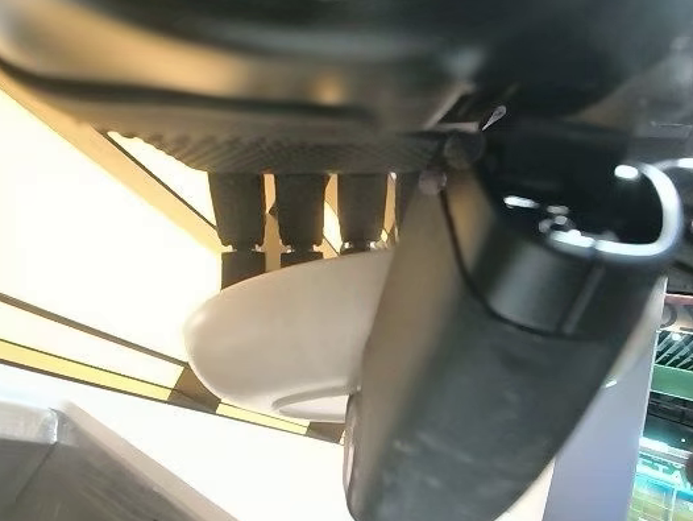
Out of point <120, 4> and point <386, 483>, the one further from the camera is point <386, 483>.
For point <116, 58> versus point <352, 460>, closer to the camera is point <116, 58>.
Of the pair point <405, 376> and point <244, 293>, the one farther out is point <244, 293>.
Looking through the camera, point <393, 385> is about 7.0 cm away.
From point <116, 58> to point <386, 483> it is 8.0 cm.
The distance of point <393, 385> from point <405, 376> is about 0.5 cm.
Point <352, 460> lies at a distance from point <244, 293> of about 4.6 cm.
